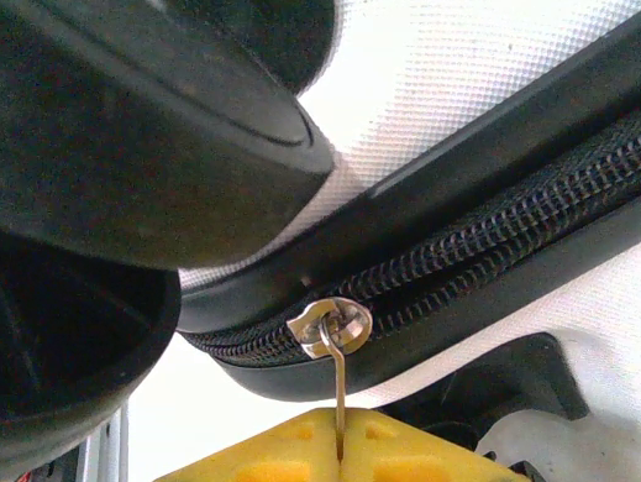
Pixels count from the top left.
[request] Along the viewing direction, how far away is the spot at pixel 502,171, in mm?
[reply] 85 millimeters
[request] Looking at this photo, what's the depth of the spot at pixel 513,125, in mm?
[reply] 82 millimeters
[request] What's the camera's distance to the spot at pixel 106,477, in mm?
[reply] 314 millimeters
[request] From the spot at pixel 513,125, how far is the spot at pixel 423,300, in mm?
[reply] 35 millimeters
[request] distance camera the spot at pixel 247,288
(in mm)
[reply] 97 millimeters
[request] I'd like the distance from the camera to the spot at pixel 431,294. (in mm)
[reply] 92 millimeters
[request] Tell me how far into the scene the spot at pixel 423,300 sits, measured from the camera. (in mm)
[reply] 91 millimeters
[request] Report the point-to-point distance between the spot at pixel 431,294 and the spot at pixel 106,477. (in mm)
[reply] 309 millimeters
